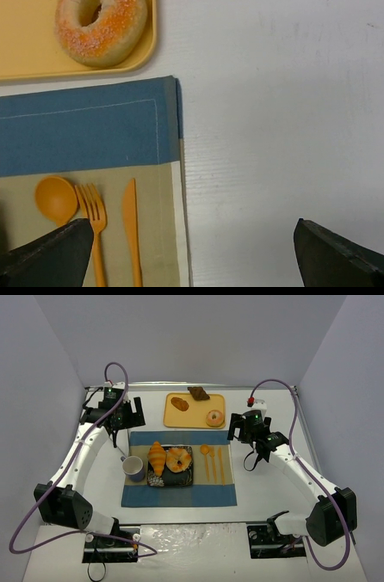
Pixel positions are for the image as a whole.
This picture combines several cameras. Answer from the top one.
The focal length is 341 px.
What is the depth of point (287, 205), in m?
0.304
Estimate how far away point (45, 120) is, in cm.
32.9
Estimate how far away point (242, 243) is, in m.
0.305
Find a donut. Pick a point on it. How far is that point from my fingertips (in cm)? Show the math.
Where the fingertips would meet: at (190, 226), depth ≈ 14.9 cm
Donut: at (101, 18), depth ≈ 29.3 cm
Ahead = object depth − fingertip depth = 29.3 − 14.9 = 14.4 cm
Right of the fingertips ≈ -7.8 cm
Down from the fingertips ≈ -16.1 cm
Distance = √(ahead² + right² + down²) = √(14.4² + (-7.8)² + (-16.1)²) = 23.0 cm
